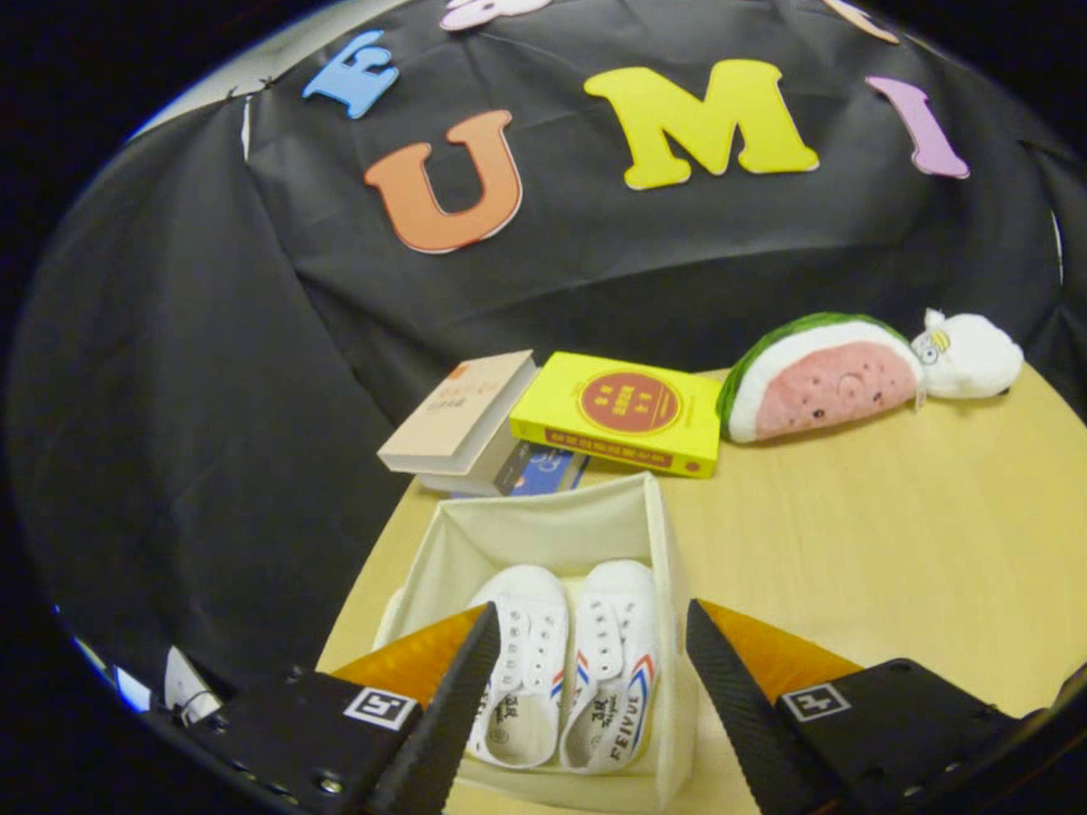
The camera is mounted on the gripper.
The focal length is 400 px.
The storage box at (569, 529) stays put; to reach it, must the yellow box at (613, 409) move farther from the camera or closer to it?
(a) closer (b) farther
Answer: (a)
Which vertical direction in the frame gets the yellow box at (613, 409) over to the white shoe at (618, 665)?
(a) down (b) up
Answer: (a)
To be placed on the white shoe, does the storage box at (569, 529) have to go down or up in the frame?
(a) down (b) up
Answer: (a)
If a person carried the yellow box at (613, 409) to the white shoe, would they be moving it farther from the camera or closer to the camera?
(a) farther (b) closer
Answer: (b)
